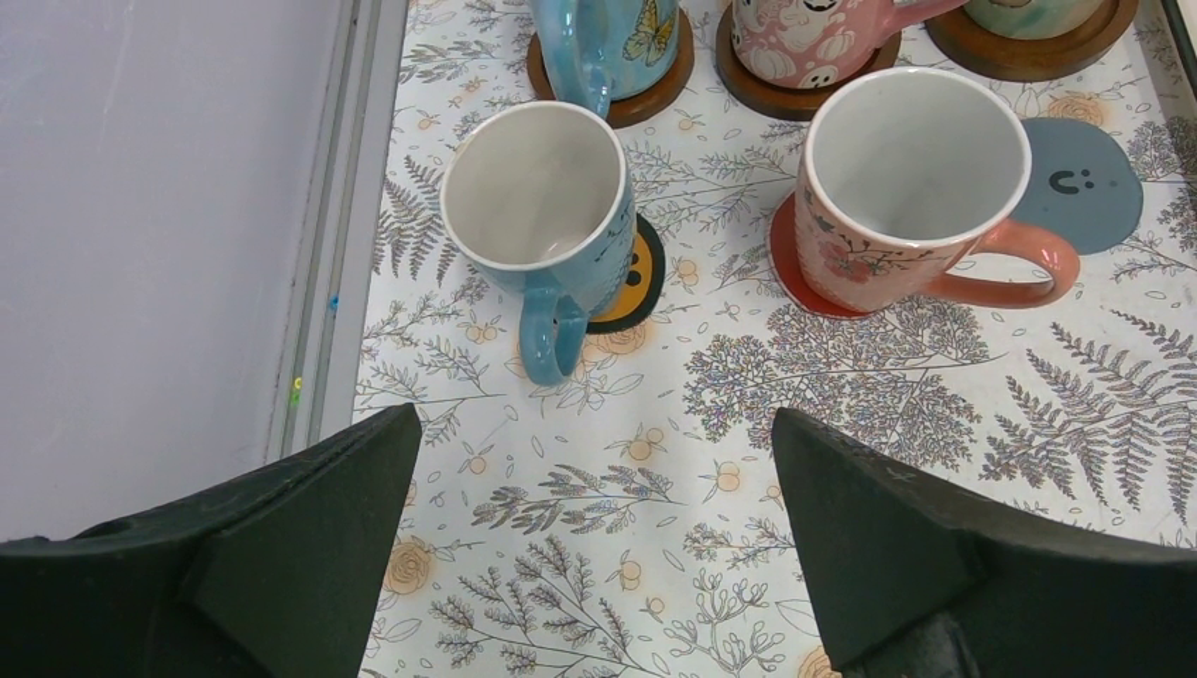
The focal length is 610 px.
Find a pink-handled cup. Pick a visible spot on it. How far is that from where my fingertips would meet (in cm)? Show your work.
Where the fingertips would meet: pixel (592, 422), depth ≈ 14.9 cm
Pink-handled cup: pixel (916, 151), depth ≈ 27.3 cm
Forward = object depth - fingertip depth = 27.3 - 14.9 = 12.4 cm
Right of the fingertips ≈ 14.5 cm
Down from the fingertips ≈ -10.6 cm
Straight-line distance = sqrt(forward^2 + right^2 + down^2) = sqrt(12.4^2 + 14.5^2 + (-10.6)^2) = 21.8 cm
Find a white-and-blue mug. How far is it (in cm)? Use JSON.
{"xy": [538, 204], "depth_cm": 32.6}
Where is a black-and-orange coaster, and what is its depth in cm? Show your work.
Location: (637, 297)
Edge pixels: (614, 330), (657, 235)
Size in the image = sqrt((657 - 614)^2 + (330 - 235)^2) = 104 px
True size ≈ 6.2 cm
Depth = focal length * true size / size in the image = 610 * 6.2 / 104 = 36.4 cm
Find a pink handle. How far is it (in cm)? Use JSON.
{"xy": [1019, 240], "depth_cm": 23.6}
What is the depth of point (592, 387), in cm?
33.5
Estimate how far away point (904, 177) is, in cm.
29.1
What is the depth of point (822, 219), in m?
0.24
